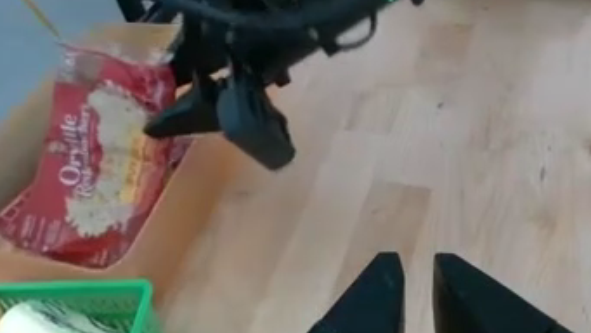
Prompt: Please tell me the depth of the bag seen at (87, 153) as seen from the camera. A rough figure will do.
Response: 428 millimetres

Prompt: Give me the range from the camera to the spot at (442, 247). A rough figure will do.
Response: 383 millimetres

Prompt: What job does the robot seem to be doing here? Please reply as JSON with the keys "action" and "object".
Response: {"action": "moving into or out of a container", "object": "red package"}

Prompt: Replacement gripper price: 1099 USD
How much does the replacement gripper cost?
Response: 1099 USD

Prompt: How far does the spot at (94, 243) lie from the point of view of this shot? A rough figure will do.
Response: 409 millimetres

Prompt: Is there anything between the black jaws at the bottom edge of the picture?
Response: No, nothing

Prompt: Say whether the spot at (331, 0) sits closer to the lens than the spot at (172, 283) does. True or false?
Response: true

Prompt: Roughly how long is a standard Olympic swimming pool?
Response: 50 metres

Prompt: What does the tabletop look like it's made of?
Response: Wood

